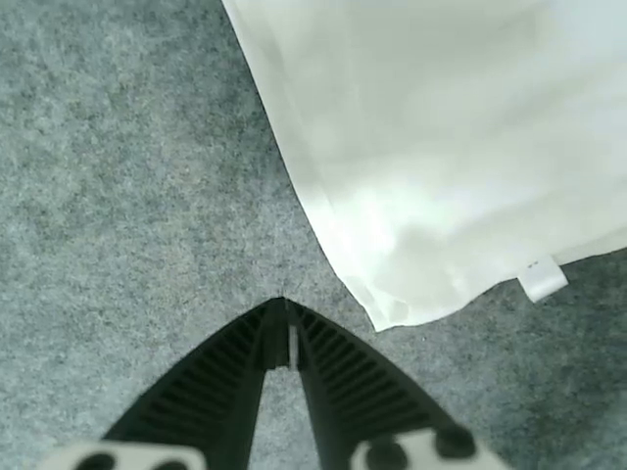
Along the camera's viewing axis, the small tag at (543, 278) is 176 millimeters out.
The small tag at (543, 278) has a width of 16 millimeters.
